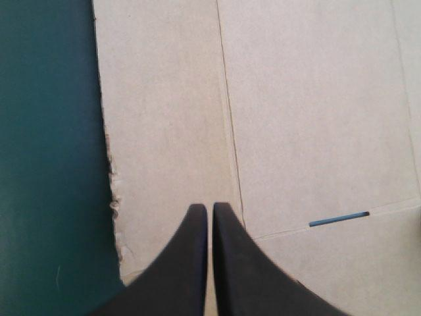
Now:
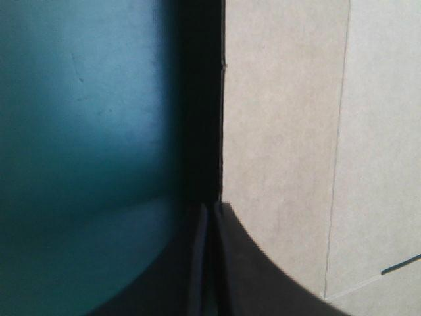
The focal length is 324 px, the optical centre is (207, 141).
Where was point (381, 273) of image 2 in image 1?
[310, 225]
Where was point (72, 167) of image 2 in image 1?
[17, 105]
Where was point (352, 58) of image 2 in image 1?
[231, 40]
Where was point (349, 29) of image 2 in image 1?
[224, 20]
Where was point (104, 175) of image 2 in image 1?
[38, 111]
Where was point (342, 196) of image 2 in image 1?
[244, 144]
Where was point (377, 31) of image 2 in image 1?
[252, 22]
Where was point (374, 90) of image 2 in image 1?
[260, 63]
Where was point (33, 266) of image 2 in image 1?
out of view
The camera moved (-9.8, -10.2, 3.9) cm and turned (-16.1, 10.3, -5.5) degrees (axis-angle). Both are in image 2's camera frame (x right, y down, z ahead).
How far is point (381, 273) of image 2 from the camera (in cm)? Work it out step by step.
In image 1: (310, 225)
Lens distortion: small
Without the rotation = (310, 225) rotated by (16.1, -10.3, 5.5) degrees = (242, 137)
Disparity in x = 242 − 381 = -139 px
Pixels from centre = 242 − 207 = 35 px
Depth = (focal length × move right − pixels from centre × move ahead) / disparity = (324 × (-9.8) − 35 × 3.9) / (-139) = (-3175.2 − 136.5) / (-139) = -3311.7 / (-139) = 23.8 cm
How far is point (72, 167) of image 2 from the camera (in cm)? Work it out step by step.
In image 1: (17, 105)
Lens distortion: small
Without the rotation = (17, 105) rotated by (16.1, -10.3, 5.5) degrees = (-85, -33)
Disparity in y = -33 − 167 = -200 px
Pixels from centre = -33 − 141 = -174 px
Depth = (focal length × move down − pixels from centre × move ahead) / disparity = (324 × (-10.2) − (-174) × 3.9) / (-200) = (-3304.8 − (-678.6)) / (-200) = -2626.2 / (-200) = 13.1 cm
